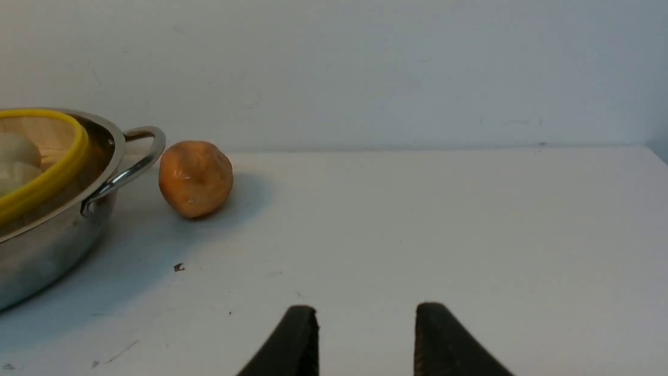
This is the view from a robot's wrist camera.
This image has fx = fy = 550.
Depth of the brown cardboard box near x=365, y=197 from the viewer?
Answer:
I can't see the brown cardboard box here.
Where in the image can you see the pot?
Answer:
x=21, y=258
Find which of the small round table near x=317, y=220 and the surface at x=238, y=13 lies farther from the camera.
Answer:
I can't spot any small round table.
